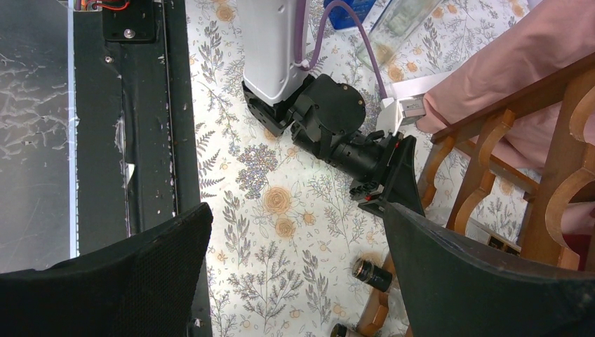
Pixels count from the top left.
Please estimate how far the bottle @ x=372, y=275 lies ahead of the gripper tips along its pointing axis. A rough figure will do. Around 8 cm
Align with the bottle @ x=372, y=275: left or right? Right
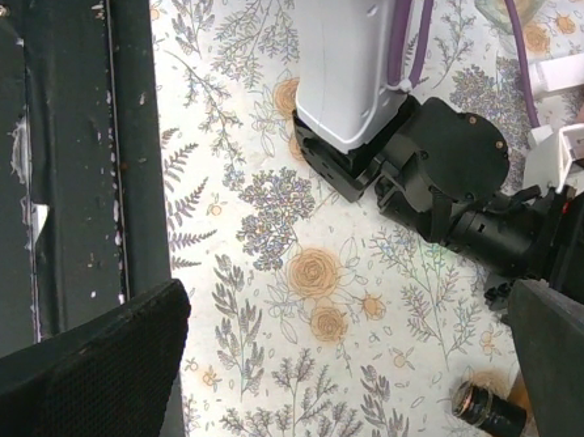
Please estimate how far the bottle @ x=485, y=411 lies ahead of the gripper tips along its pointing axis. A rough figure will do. Around 8 cm
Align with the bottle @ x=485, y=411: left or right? Right
